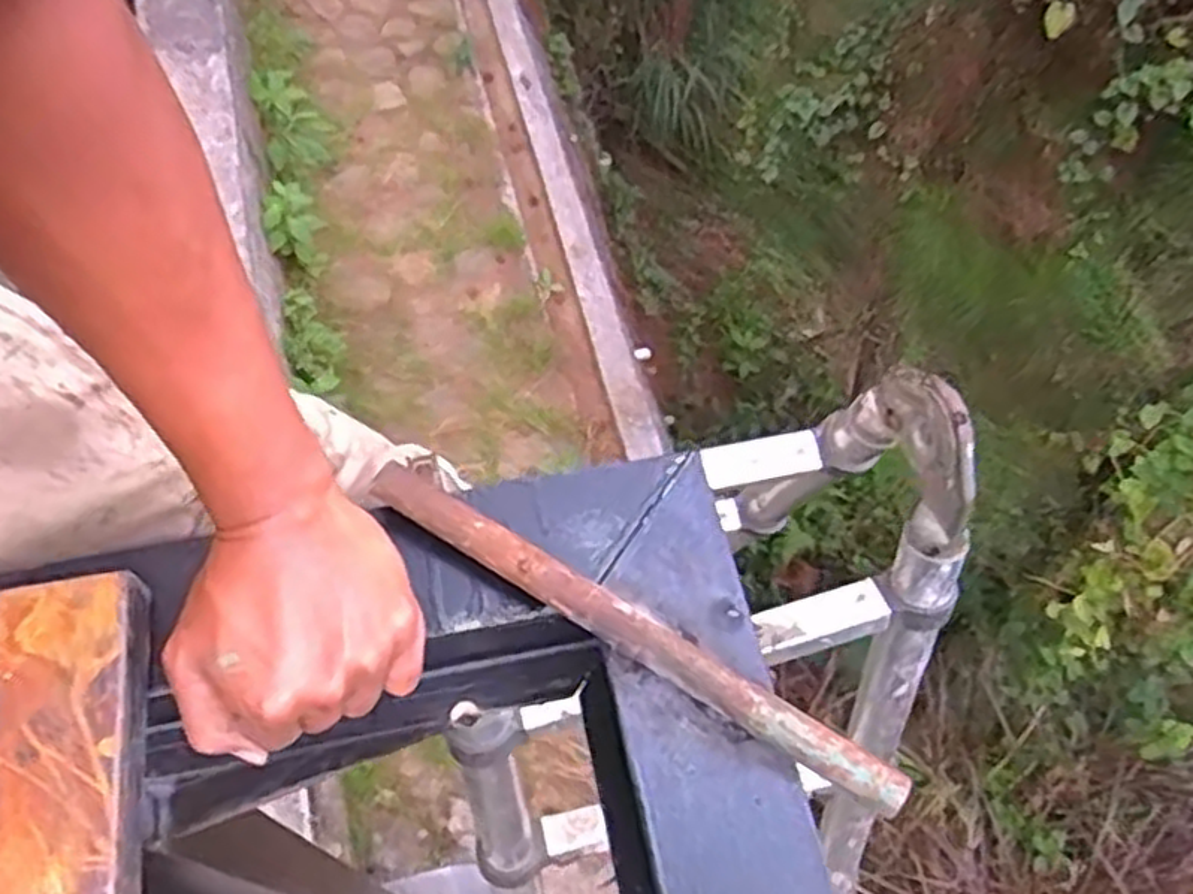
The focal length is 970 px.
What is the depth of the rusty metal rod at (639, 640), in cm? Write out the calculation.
Endpoints: (381, 474), (906, 802)
Real span ~ 28.7 cm
Span in pixels = sqrt((906 - 381)**2 + (802 - 474)**2) = 619 px
Distance = focal length * real span / span in pixels = 970 * 28.7 / 619 = 45.0 cm
